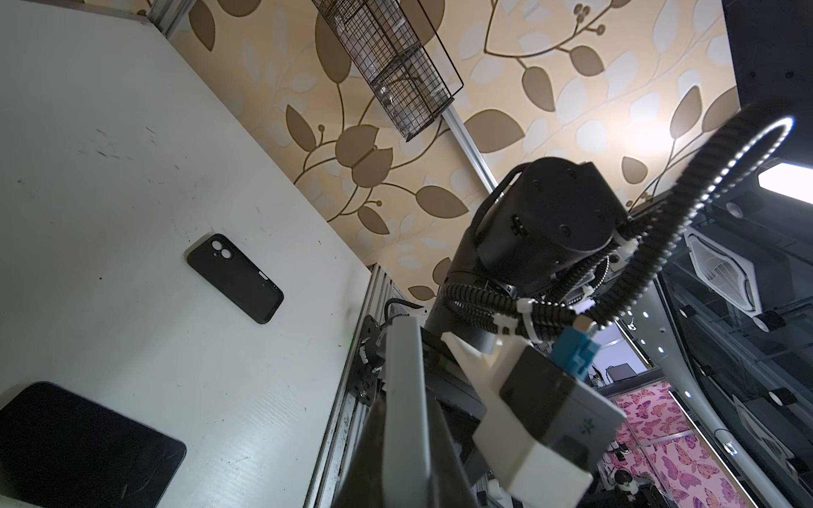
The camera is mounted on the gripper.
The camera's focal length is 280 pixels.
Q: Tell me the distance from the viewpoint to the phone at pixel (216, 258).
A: 44.9cm
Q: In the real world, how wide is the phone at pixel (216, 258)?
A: 6.9cm
